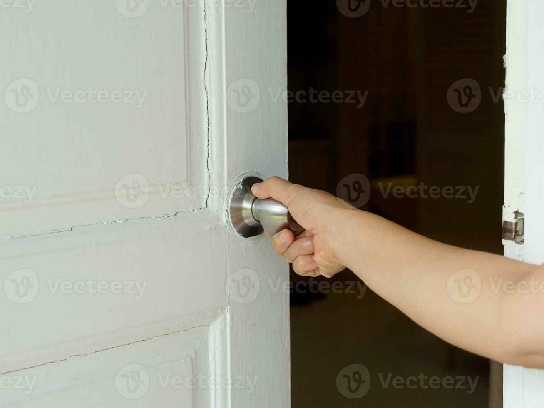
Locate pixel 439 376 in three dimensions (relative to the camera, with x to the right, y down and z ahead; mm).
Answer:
(845, 871, 3143)

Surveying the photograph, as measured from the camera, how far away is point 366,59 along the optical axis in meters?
4.36

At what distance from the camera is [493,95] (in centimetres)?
368

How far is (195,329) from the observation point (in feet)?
2.94

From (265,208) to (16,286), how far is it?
35 cm

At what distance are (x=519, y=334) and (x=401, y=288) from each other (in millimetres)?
156

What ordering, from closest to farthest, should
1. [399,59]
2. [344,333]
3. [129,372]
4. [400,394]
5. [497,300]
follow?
[497,300] < [129,372] < [400,394] < [344,333] < [399,59]

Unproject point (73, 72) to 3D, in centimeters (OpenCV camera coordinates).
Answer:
(-23, -16, 73)

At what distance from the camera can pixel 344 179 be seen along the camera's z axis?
15.0 feet

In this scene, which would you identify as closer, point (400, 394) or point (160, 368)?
point (160, 368)

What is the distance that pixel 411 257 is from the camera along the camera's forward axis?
0.73 m

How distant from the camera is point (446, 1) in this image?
3.77 meters

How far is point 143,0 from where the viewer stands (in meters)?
0.79

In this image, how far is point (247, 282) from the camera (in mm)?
944

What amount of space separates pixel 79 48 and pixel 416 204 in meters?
3.70

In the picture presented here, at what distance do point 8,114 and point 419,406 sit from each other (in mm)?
2585

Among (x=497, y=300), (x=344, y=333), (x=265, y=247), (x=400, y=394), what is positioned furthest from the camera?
(x=344, y=333)

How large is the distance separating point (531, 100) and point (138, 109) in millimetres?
484

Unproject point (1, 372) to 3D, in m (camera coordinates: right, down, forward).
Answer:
(-0.31, 0.19, 0.71)

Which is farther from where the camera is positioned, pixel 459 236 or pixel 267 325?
pixel 459 236

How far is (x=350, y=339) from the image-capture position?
3467mm

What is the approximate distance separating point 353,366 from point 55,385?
2.61 metres

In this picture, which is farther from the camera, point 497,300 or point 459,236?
point 459,236
